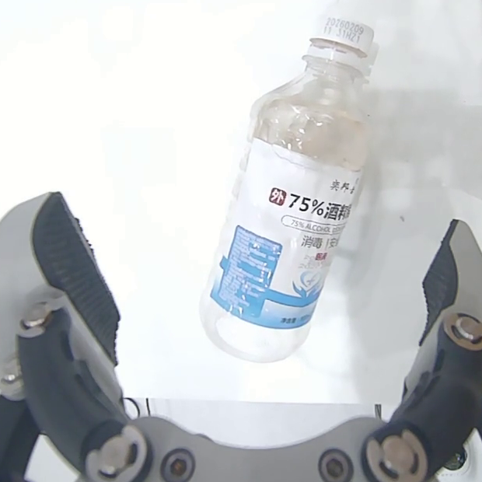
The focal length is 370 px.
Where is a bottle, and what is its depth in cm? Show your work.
Position in the image: (296, 186)
Endpoints: (249, 360), (340, 19)
Span in the image = √((340 − 249)² + (360 − 19)²) = 353 px
Real span ≈ 17.2 cm
Depth = focal length × real span ÷ span in the image = 370 × 17.2 ÷ 353 = 18.0 cm
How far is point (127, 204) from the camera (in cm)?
25.7
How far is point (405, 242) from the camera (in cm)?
23.3
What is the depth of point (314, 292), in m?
0.192
